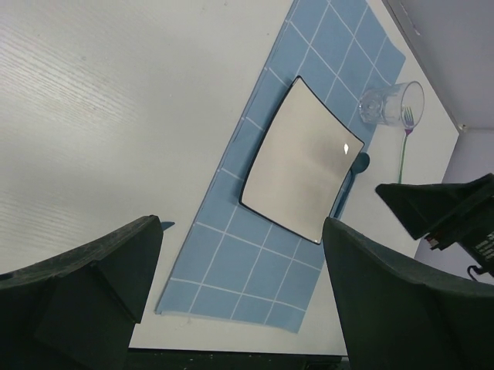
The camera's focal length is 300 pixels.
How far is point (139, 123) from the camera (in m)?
0.348
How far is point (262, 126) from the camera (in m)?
0.453
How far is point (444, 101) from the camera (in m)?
0.815
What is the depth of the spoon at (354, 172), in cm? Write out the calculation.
Physical size ≈ 11.4 cm
Opposite edges: (338, 203), (366, 153)
Apparent size = sqrt((366 - 338)^2 + (203 - 153)^2) = 57 px
Distance = focal length * physical size / apparent size = 300 * 11.4 / 57 = 60.0 cm
